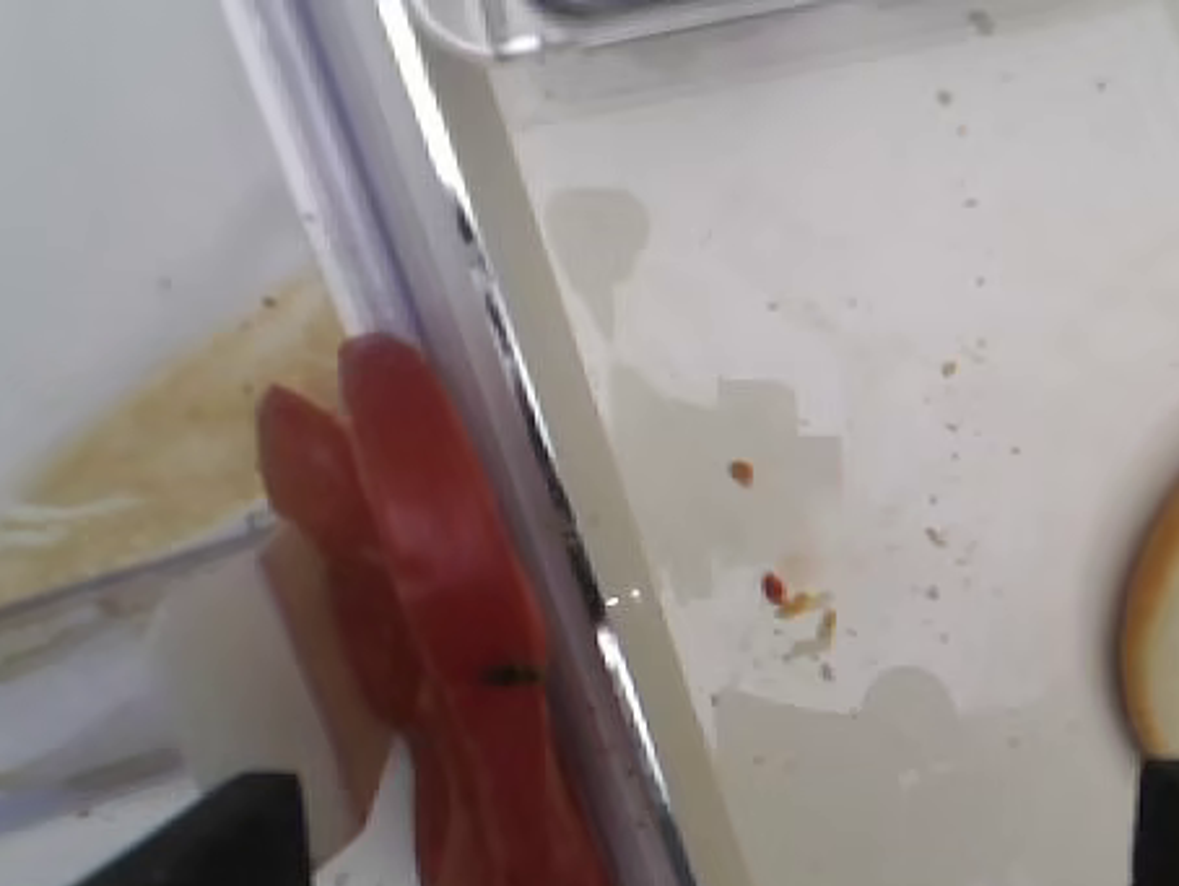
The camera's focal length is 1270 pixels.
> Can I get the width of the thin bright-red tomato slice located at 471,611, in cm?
1.4 cm
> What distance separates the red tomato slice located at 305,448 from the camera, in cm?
16.7 cm
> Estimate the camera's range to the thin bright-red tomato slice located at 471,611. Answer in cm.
15.5 cm
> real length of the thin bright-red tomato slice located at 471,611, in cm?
4.5 cm
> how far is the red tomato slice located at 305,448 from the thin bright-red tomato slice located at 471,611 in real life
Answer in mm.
34 mm
